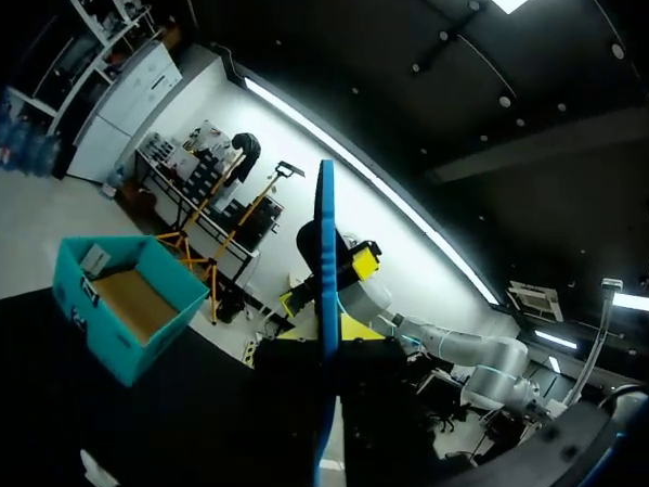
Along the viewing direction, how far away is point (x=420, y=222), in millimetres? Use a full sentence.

Point (x=420, y=222) lies at roughly 3184 millimetres from the camera.

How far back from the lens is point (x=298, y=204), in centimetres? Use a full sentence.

The distance from the camera to point (x=298, y=204) is 309.8 centimetres.

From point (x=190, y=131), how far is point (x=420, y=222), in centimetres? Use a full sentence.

Point (x=420, y=222) lies at a distance from point (x=190, y=131) of about 387.5 centimetres.

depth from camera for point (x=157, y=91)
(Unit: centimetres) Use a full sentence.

The z-distance from the camera to point (x=157, y=91) is 189.7 centimetres.

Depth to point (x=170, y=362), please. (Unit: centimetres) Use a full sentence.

The camera sees point (x=170, y=362) at a depth of 42.3 centimetres.

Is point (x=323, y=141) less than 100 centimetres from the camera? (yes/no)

no

